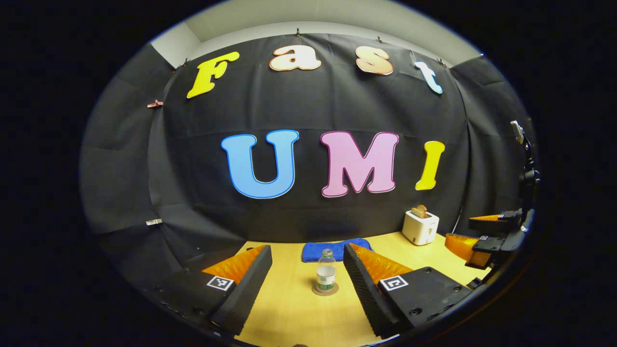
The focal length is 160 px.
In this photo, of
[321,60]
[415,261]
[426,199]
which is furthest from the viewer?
[426,199]

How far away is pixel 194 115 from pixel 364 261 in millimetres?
946

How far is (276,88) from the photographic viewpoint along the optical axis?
59.8 centimetres

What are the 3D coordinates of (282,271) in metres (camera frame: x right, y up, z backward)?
(-0.103, -0.442, -0.511)

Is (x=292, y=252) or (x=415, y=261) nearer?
(x=415, y=261)

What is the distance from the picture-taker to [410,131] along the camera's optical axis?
0.633m

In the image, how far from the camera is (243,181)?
67.3cm

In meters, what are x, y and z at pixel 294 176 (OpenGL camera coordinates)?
(-0.058, -0.005, -0.680)

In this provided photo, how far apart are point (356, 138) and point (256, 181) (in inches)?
19.81

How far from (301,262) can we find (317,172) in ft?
1.528

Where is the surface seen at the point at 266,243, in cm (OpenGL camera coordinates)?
(-22.9, -42.2, -75.4)

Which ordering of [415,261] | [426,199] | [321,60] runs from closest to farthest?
[415,261] → [321,60] → [426,199]

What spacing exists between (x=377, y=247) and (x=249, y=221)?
66.7 cm

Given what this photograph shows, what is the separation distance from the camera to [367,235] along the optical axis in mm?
755

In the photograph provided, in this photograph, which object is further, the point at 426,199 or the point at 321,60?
the point at 426,199

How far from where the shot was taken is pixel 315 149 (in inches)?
25.86

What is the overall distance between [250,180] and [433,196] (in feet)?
3.392

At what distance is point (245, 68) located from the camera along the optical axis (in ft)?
1.842

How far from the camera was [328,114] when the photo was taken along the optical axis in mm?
627

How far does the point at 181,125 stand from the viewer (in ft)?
2.000

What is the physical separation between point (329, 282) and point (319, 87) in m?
0.863

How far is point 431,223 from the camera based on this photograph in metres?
0.553
